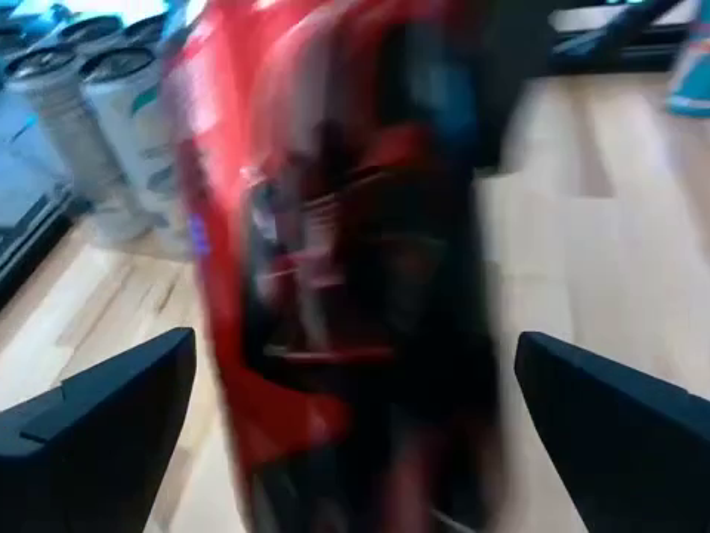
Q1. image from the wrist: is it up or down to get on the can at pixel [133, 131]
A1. up

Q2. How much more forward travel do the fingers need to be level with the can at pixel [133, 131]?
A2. 0.243 metres

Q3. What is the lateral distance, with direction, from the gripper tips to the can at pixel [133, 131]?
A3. left by 0.135 metres

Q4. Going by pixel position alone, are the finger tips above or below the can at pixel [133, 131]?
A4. below

